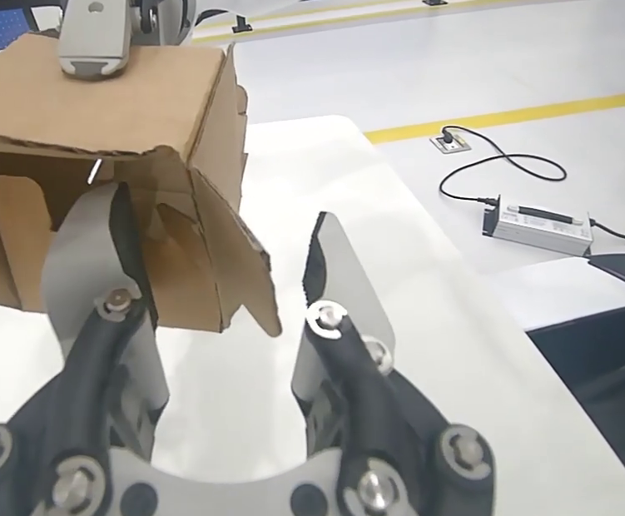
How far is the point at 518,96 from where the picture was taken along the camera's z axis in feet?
6.54

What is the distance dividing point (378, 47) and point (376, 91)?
0.63 meters

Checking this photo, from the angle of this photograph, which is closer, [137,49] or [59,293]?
[59,293]

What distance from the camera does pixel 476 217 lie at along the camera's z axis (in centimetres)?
140.8

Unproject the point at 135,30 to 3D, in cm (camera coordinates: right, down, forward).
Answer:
(-6.7, -8.8, 13.6)

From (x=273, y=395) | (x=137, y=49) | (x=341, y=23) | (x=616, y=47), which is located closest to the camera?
(x=137, y=49)

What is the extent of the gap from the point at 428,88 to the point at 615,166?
851 millimetres

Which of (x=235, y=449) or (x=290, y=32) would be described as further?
(x=290, y=32)

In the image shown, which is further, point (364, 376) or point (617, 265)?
point (617, 265)

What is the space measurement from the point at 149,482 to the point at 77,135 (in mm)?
80

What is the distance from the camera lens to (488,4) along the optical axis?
9.708ft

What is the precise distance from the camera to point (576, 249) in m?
1.28

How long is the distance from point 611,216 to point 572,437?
4.490 ft

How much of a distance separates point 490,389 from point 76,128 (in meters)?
0.35

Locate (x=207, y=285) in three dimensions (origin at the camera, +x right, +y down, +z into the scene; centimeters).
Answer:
(-3.4, 0.9, 13.0)

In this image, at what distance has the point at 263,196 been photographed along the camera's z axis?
1.661 feet

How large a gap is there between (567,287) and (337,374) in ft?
2.60

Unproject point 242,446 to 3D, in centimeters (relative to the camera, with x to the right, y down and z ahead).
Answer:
(-5.1, 13.9, 29.9)

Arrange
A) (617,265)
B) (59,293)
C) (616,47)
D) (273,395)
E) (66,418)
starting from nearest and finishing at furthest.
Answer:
1. (66,418)
2. (59,293)
3. (273,395)
4. (617,265)
5. (616,47)

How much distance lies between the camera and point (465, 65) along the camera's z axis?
2.24 meters

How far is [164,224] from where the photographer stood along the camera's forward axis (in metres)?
0.12

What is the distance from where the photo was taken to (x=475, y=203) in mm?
1457

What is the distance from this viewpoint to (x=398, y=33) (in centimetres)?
263.2
